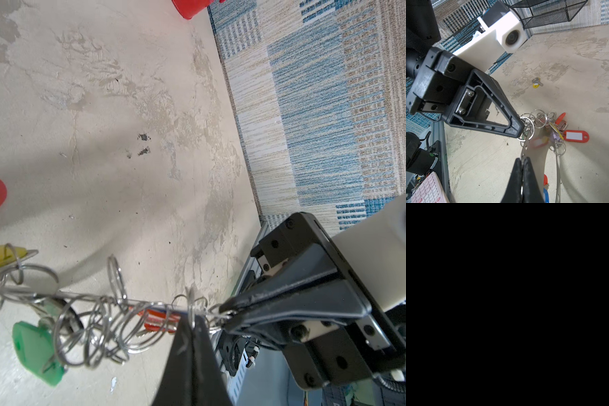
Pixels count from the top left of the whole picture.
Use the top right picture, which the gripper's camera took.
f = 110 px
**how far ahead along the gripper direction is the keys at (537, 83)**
around 31.6cm

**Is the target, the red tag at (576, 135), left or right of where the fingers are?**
right

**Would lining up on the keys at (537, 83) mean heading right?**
yes

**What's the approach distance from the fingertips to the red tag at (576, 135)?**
around 11.2cm

